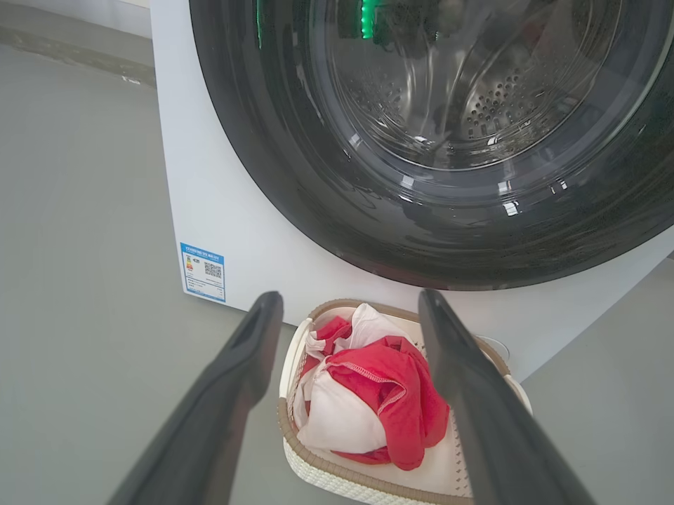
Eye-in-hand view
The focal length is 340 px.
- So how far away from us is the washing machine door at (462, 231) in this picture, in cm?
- 38.7 centimeters
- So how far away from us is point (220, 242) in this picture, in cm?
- 54.0 centimeters
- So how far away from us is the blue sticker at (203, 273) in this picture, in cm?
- 59.6 centimeters
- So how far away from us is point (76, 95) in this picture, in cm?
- 114.1 centimeters
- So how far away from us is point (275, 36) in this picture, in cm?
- 33.0 centimeters
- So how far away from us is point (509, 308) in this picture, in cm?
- 47.8 centimeters
